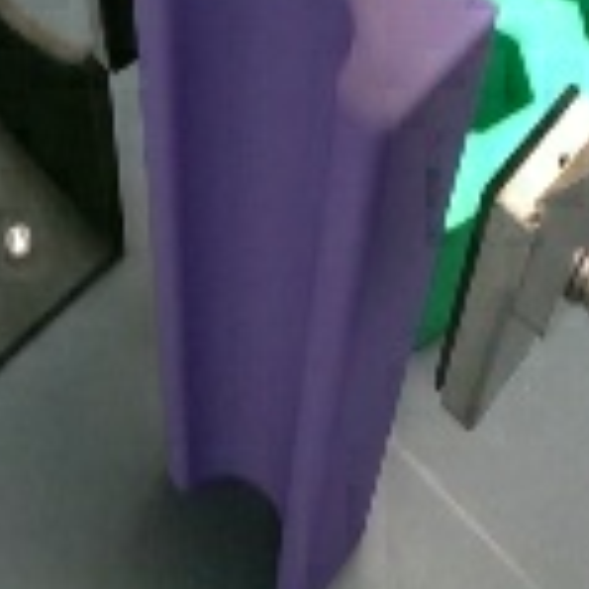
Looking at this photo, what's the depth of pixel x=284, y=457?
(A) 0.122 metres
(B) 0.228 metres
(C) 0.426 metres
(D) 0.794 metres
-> (B) 0.228 metres
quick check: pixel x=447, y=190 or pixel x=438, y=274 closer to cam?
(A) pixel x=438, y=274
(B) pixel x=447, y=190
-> (B) pixel x=447, y=190
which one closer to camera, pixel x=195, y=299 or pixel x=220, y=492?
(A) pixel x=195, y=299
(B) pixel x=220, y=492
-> (A) pixel x=195, y=299
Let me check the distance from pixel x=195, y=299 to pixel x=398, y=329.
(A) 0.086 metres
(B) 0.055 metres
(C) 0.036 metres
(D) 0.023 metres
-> (B) 0.055 metres
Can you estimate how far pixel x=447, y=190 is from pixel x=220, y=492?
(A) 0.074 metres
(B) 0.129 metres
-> (B) 0.129 metres
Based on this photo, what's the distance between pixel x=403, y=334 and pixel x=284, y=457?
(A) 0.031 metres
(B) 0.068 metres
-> (B) 0.068 metres
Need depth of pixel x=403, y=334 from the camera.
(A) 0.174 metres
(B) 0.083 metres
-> (A) 0.174 metres
